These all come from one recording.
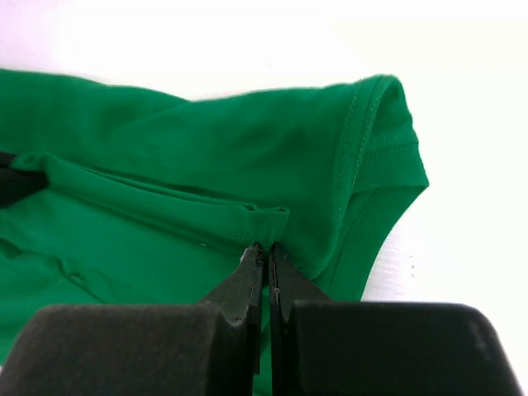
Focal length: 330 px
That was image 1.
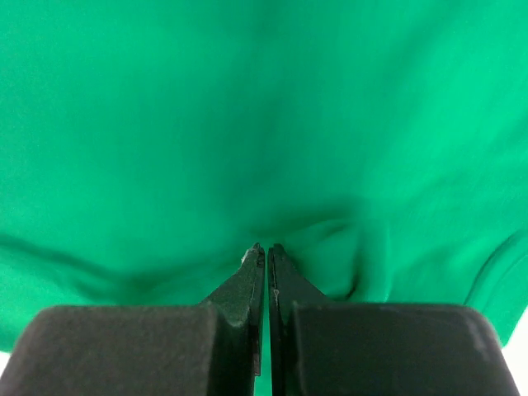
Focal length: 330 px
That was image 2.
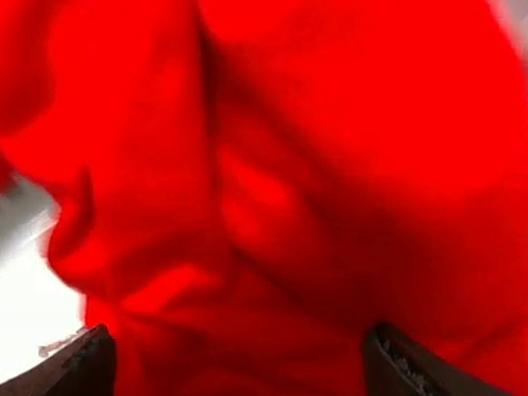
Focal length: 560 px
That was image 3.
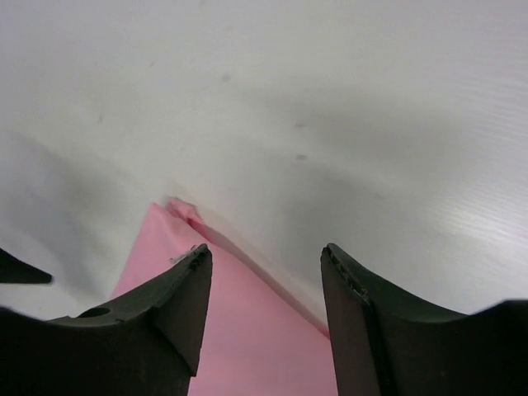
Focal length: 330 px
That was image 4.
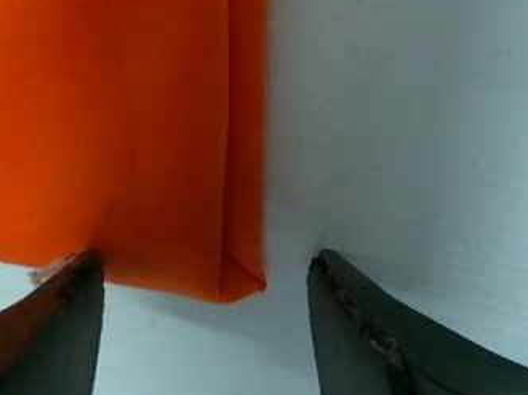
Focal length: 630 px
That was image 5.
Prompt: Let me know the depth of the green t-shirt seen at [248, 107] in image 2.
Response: 0.130 m

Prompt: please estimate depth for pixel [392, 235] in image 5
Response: 0.143 m

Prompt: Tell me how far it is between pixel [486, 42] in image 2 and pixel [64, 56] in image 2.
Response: 0.158 m

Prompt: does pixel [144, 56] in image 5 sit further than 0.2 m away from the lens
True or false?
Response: False

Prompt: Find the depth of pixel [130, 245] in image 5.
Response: 0.154 m

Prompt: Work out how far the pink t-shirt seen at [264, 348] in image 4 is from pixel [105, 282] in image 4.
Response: 0.214 m

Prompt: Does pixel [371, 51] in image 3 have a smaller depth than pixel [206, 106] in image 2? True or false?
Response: True

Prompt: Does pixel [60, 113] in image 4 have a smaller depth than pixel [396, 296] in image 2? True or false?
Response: False

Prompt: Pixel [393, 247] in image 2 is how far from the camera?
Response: 0.145 m

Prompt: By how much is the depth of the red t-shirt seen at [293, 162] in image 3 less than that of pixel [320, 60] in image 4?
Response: 0.151 m

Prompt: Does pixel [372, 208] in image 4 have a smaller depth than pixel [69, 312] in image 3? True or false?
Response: False

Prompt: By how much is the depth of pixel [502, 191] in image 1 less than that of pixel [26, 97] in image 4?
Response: 0.288 m

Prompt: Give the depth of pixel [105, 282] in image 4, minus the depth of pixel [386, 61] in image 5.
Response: 0.260 m

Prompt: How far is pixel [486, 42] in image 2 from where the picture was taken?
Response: 0.104 m

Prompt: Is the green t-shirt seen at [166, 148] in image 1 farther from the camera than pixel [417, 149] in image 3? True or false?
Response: True

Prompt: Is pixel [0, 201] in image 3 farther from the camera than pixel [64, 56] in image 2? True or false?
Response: True

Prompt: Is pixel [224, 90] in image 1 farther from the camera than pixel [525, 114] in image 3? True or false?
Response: True

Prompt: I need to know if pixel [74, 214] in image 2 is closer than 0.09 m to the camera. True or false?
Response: False

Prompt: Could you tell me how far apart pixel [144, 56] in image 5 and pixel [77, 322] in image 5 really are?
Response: 0.055 m

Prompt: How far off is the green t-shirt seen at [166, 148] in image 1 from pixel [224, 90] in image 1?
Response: 0.046 m

